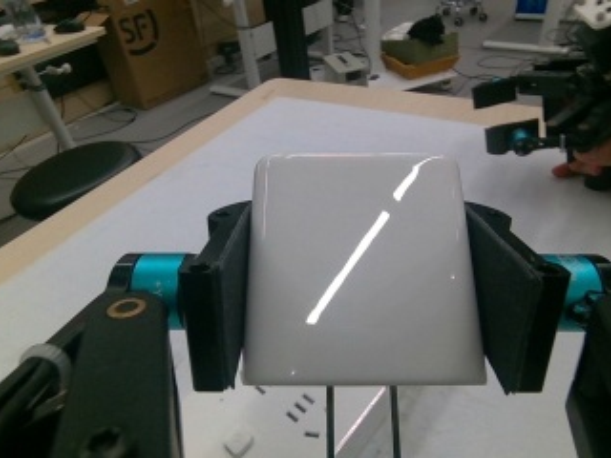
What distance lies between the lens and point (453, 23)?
3059 millimetres

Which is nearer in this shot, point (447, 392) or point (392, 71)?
point (447, 392)

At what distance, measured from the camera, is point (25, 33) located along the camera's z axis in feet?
4.37

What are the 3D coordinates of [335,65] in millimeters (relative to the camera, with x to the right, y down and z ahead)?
(154, -844, 2134)

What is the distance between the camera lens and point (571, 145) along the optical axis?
32.6cm

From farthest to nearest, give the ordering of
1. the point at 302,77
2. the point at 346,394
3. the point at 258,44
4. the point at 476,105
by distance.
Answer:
the point at 258,44
the point at 302,77
the point at 476,105
the point at 346,394

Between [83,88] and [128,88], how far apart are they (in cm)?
24.5

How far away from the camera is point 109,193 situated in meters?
0.50

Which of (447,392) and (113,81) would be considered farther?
(113,81)

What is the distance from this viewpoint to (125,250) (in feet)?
1.28

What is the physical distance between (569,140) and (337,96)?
0.39 meters

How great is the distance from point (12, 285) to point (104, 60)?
246.2 centimetres

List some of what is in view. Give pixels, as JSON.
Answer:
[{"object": "block", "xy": [356, 266]}]

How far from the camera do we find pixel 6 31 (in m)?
1.36

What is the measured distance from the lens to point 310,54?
2600 mm

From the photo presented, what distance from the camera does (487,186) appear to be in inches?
15.92

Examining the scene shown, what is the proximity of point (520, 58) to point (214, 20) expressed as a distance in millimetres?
1948

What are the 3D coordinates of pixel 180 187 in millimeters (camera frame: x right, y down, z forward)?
(-140, -46, 468)
